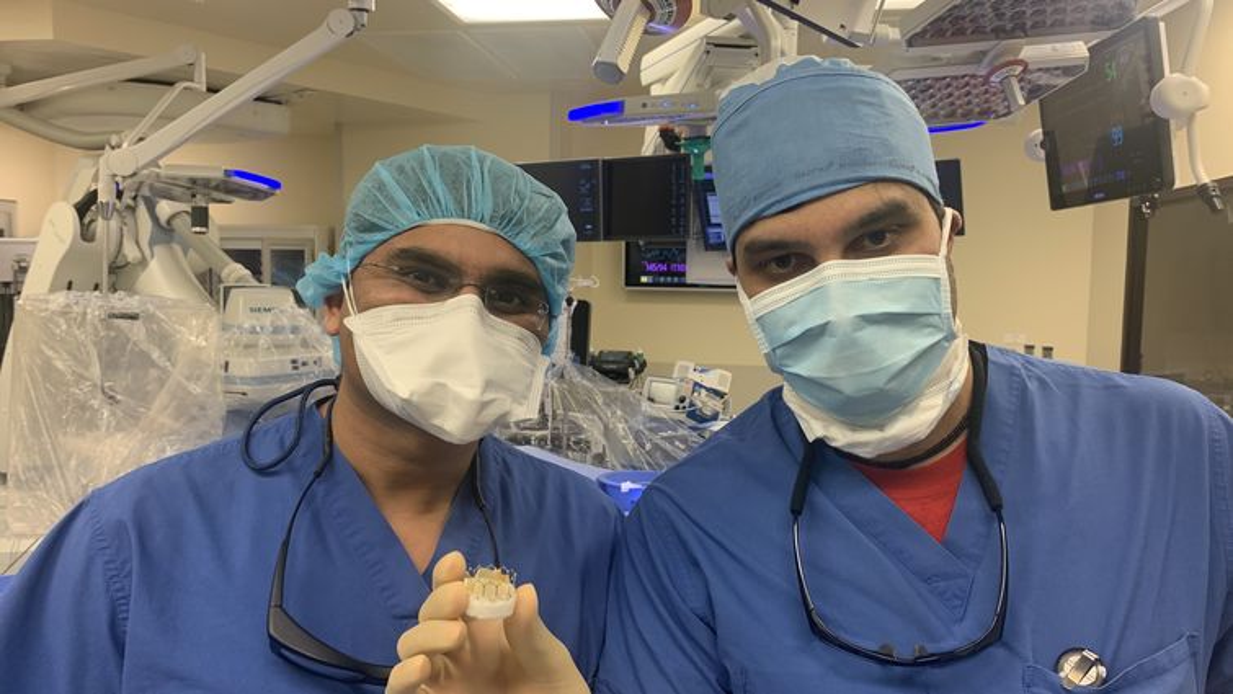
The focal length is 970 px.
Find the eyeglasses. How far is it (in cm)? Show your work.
Position in the image: (1001, 531)
Edges: (864, 655), (985, 355)
Span in pixels = sqrt((985 - 864)^2 + (655 - 355)^2) = 323 px
Physical span ≈ 21.7 cm
Depth = focal length * physical span / span in pixels = 970 * 21.7 / 323 = 65.2 cm
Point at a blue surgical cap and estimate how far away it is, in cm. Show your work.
Position in the image: (449, 201)
Edges: (345, 221), (567, 214)
Span in pixels = sqrt((567 - 345)^2 + (221 - 214)^2) = 222 px
Physical span ≈ 17.6 cm
Depth = focal length * physical span / span in pixels = 970 * 17.6 / 222 = 76.9 cm
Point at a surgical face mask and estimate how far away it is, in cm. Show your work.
Position in the image: (866, 348)
Edges: (748, 319), (964, 374)
Span in pixels = sqrt((964 - 748)^2 + (374 - 319)^2) = 223 px
Physical span ≈ 15.6 cm
Depth = focal length * physical span / span in pixels = 970 * 15.6 / 223 = 67.9 cm
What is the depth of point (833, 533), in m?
0.697
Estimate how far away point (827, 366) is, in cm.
68.2
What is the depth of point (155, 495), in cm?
71.0
